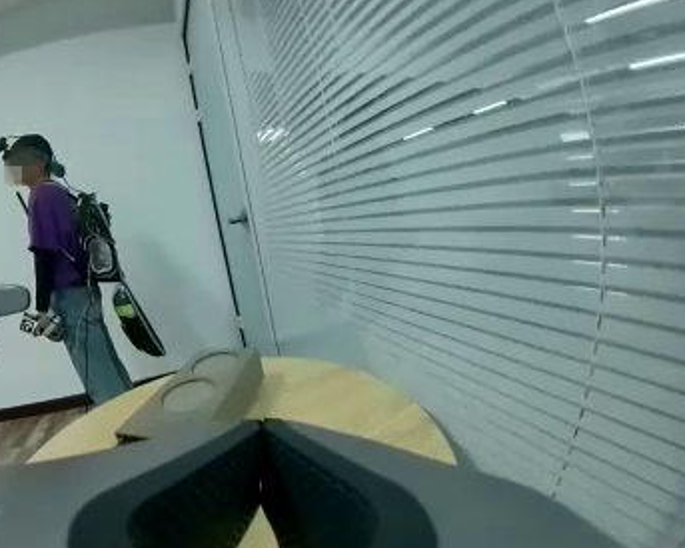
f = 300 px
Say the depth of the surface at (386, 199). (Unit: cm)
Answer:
The camera sees the surface at (386, 199) at a depth of 45.0 cm.
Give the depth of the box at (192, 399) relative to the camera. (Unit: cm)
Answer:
From the look of it, the box at (192, 399) is 34.8 cm from the camera.
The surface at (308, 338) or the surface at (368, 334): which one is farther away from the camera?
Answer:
Of the two, the surface at (308, 338) and the surface at (368, 334), the farther is the surface at (308, 338).
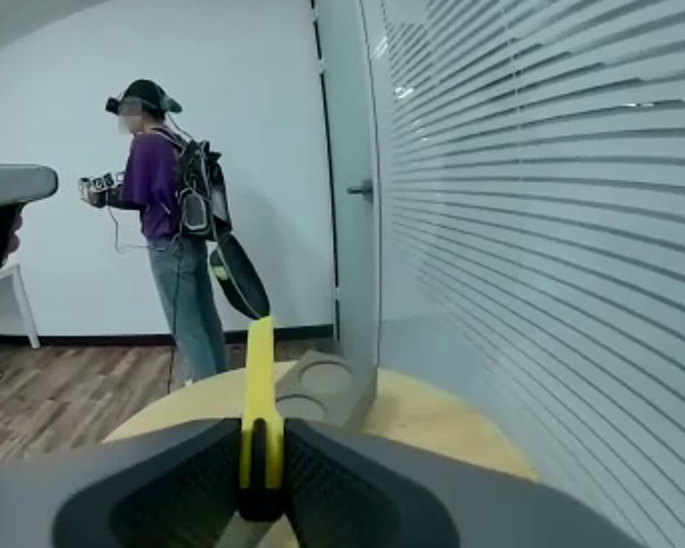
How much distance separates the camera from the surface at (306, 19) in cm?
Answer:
The surface at (306, 19) lies at roughly 142.0 cm from the camera.
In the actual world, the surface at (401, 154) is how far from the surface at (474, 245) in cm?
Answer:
The straight-line distance between the surface at (401, 154) and the surface at (474, 245) is 33.5 cm.
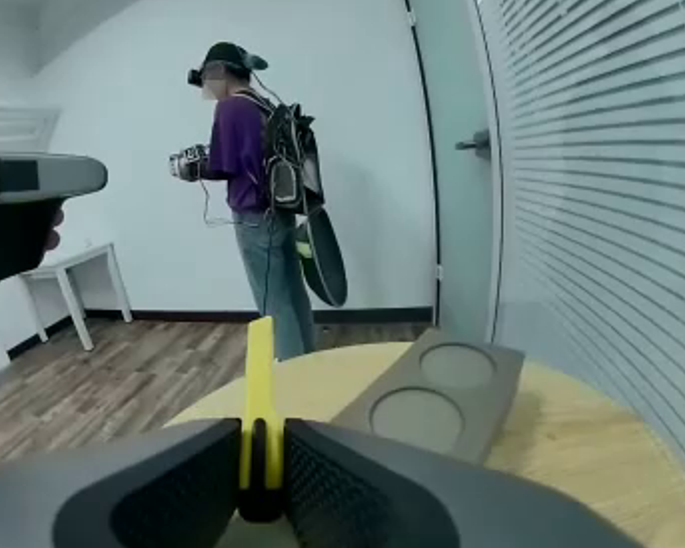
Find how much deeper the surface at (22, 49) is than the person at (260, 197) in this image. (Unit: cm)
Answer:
The surface at (22, 49) is more remote from the camera than the person at (260, 197) by 32.5 cm.
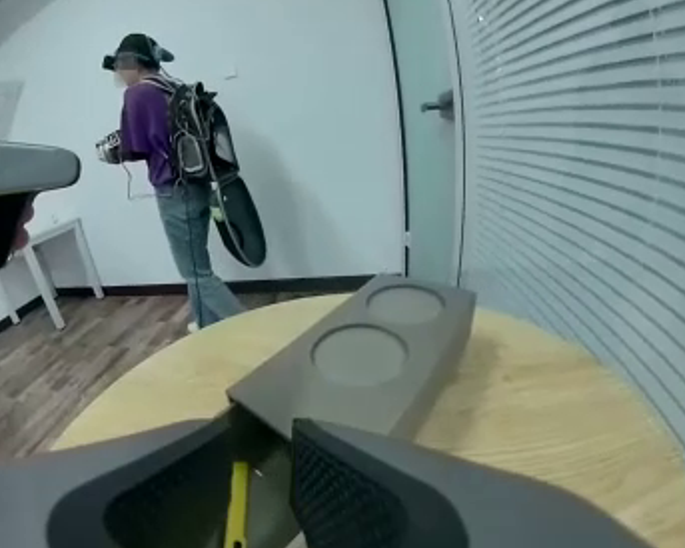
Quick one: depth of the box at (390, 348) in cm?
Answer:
The depth of the box at (390, 348) is 25.2 cm.
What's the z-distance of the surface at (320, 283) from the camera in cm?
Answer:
Seen from the camera, the surface at (320, 283) lies at a depth of 194.8 cm.
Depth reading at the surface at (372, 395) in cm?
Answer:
Relative to the camera, the surface at (372, 395) sits at a depth of 20.3 cm.
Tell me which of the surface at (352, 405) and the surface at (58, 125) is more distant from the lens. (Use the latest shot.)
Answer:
Of the surface at (352, 405) and the surface at (58, 125), the one farther from the camera is the surface at (58, 125).
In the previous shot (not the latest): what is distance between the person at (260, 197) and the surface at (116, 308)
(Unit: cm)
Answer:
The person at (260, 197) and the surface at (116, 308) sit about 222.4 cm from each other.
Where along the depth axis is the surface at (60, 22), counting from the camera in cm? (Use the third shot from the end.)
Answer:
The surface at (60, 22) sits 108.4 cm from the camera.
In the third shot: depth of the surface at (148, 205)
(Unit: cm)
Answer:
The z-distance from the camera to the surface at (148, 205) is 186.0 cm.
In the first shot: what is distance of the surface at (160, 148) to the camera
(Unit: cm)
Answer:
The distance between the lens and the surface at (160, 148) is 149.3 cm.
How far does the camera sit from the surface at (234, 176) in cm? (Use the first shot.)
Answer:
From the lens, the surface at (234, 176) is about 111.2 cm away.
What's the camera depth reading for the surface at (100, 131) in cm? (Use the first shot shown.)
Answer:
The distance from the camera to the surface at (100, 131) comes out to 130.2 cm.
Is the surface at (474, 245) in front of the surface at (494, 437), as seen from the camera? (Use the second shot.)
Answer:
No.
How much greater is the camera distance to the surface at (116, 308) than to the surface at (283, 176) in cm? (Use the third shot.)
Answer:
Relative to the surface at (283, 176), the surface at (116, 308) is further back by 124.1 cm.
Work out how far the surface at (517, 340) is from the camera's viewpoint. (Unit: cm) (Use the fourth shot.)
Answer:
The surface at (517, 340) is at a depth of 34.6 cm.
